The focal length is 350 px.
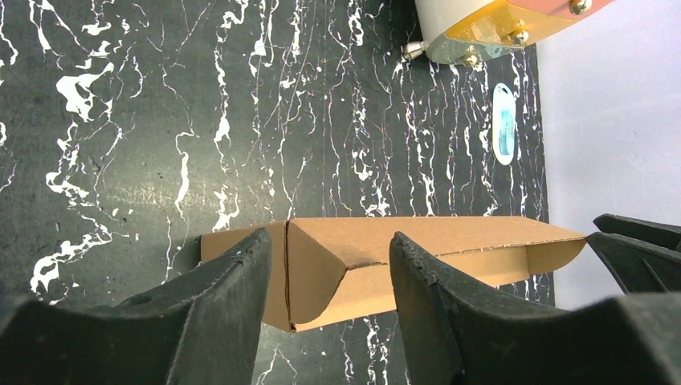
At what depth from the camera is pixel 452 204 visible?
567 millimetres

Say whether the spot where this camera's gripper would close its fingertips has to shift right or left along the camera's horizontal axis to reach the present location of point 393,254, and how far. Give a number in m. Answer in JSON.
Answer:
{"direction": "right", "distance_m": 0.026}

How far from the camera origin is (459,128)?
60.0cm

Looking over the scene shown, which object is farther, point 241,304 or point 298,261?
point 298,261

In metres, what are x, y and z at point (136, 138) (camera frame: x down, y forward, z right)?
(-0.053, 0.315, -0.181)

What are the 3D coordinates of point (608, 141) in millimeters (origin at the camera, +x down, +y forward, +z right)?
(-113, 711, 569)

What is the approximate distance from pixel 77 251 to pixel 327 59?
0.344 meters

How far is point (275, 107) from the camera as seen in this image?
400 millimetres

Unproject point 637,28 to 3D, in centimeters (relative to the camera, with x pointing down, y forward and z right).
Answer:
(-33.5, 68.7, 60.6)

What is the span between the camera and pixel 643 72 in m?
0.672

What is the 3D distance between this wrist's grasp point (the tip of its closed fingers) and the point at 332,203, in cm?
28.2

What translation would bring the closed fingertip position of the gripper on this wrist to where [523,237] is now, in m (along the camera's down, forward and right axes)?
(0.014, 0.109, 0.144)

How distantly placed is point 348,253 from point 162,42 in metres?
0.301

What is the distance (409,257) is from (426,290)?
0.070 feet

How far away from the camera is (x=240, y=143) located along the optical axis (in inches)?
14.63

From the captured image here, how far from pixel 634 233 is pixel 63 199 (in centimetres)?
47.3

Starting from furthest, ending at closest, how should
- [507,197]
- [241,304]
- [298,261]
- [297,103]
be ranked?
[507,197] > [297,103] > [298,261] > [241,304]

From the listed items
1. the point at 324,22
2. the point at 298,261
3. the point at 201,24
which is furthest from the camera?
the point at 324,22

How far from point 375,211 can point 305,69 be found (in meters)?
0.204

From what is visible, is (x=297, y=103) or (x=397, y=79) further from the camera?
(x=397, y=79)

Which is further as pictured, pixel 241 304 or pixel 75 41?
pixel 75 41

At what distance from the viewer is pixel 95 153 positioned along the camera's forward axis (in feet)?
0.970

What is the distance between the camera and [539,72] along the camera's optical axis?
0.803 m

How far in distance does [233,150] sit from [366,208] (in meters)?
0.189

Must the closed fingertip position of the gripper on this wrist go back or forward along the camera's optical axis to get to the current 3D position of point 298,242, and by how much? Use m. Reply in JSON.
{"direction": "forward", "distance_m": 0.037}

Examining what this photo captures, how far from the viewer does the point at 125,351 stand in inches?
1.99

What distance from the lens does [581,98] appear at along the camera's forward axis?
75.6 centimetres
